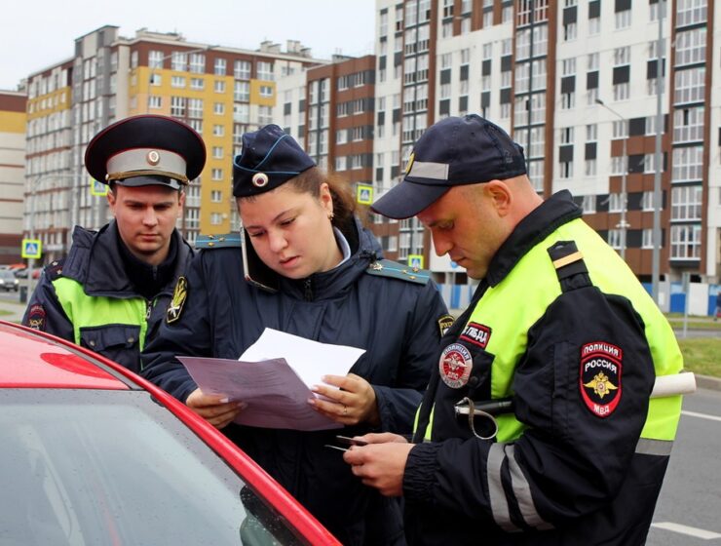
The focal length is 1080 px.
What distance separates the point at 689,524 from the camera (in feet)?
21.8

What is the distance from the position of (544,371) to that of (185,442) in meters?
0.71

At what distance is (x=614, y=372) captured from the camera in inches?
79.8

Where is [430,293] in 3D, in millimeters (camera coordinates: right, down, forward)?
(188, 57, 2916)

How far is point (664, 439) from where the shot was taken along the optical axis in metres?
2.16

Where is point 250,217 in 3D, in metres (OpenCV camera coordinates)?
(-0.28, -0.14, 2.75)

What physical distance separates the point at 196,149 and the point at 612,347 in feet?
6.68

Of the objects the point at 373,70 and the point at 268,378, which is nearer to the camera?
the point at 268,378

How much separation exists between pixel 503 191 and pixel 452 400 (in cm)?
45

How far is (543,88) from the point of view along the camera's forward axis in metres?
64.1

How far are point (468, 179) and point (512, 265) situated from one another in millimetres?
203

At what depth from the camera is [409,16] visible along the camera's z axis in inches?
2916

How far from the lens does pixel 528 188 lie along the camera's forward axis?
2326 millimetres

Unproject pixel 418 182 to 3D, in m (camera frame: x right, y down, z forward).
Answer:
(0.12, -0.19, 2.30)

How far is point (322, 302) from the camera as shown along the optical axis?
9.30ft

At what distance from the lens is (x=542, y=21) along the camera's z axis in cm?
6397

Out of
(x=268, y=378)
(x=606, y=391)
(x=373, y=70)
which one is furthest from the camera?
(x=373, y=70)

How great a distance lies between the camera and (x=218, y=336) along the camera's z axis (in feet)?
9.41

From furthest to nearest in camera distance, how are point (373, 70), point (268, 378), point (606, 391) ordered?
point (373, 70) > point (268, 378) > point (606, 391)

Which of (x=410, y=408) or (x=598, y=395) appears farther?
(x=410, y=408)

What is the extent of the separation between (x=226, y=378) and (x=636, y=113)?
5964cm

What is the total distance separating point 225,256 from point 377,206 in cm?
63
